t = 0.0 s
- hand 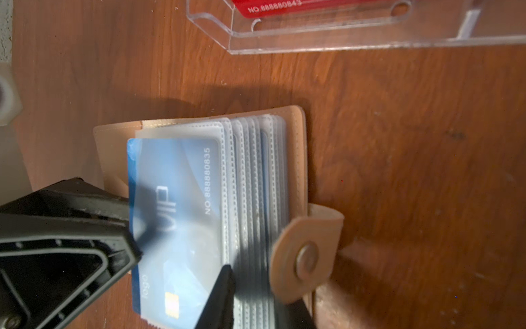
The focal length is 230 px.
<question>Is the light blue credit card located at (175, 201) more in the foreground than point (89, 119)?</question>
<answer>yes</answer>
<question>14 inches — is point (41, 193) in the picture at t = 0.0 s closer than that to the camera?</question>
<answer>yes</answer>
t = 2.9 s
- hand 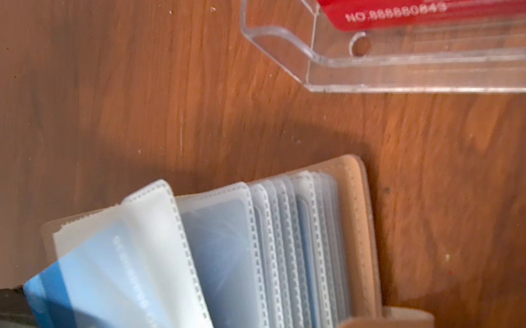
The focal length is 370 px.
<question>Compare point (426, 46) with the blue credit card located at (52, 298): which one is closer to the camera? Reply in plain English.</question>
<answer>Of point (426, 46) and the blue credit card located at (52, 298), the lower depth value goes to point (426, 46).</answer>
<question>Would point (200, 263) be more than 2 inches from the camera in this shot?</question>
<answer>yes</answer>
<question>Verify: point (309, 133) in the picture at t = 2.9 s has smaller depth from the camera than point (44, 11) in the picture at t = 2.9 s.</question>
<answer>yes</answer>
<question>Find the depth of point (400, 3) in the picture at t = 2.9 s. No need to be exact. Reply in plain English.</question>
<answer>Relative to the camera, point (400, 3) in the picture at t = 2.9 s sits at a depth of 4 inches.</answer>
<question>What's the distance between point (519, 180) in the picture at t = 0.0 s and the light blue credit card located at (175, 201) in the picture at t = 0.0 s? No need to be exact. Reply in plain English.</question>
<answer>The direct distance between point (519, 180) in the picture at t = 0.0 s and the light blue credit card located at (175, 201) in the picture at t = 0.0 s works out to 5 inches.</answer>
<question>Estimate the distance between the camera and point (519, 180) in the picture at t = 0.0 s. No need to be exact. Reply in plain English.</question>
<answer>The depth of point (519, 180) in the picture at t = 0.0 s is 3 inches.</answer>
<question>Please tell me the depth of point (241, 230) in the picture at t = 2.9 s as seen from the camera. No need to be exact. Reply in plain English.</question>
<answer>Seen from the camera, point (241, 230) in the picture at t = 2.9 s lies at a depth of 4 inches.</answer>
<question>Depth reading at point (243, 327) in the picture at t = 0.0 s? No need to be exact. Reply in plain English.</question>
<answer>The distance between the lens and point (243, 327) in the picture at t = 0.0 s is 4 inches.</answer>
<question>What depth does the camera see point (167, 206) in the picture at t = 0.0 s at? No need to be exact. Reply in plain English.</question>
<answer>The scene depth at point (167, 206) in the picture at t = 0.0 s is 4 inches.</answer>
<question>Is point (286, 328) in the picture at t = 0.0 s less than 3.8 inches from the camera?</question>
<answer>yes</answer>
